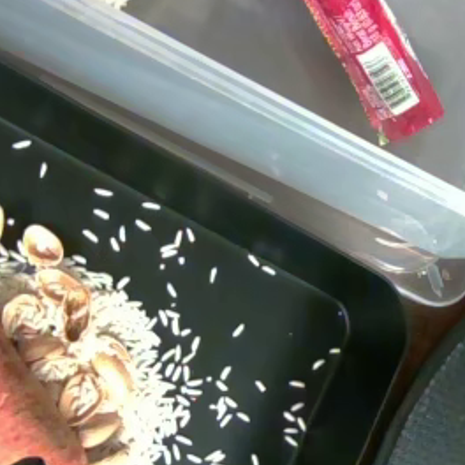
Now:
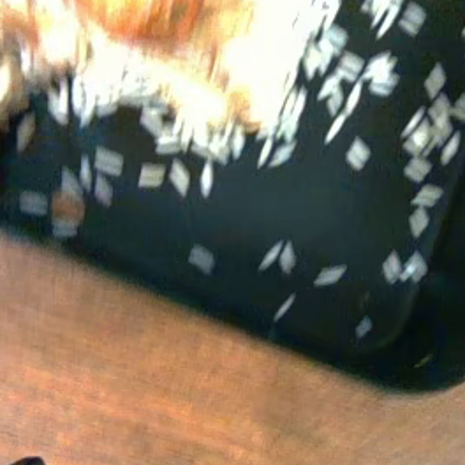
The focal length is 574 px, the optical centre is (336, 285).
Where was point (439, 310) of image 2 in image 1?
out of view
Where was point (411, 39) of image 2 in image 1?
[243, 427]
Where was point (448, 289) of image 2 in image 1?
out of view
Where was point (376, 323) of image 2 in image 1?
out of view
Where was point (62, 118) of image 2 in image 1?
out of view
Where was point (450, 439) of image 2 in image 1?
out of view
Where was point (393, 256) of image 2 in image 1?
out of view
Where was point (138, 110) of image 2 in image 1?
out of view
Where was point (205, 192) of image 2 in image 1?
out of view
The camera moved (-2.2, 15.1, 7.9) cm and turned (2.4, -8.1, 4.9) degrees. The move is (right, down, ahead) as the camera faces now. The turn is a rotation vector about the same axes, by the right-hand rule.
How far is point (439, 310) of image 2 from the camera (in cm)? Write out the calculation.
Match in image 1: out of view, so can't triangulate
Estimated depth ~ 16.0 cm
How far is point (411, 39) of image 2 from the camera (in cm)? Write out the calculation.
Match in image 1: (243, 427)
Lens distortion: small
Corrected for the turn = (243, 427) rotated by (-2.4, 8.1, -4.9) degrees = (338, 455)
Parallax in y = 455 - 39 = 416 px
Pixels from centre = 455 - 285 = 170 px
Depth = (focal length * move down - pixels from centre * move ahead) / parallax = (574 * 15.1 - 170 * 7.9) / 416 = (8667.4 - 1343) / 416 = 7324.4 / 416 = 17.6 cm
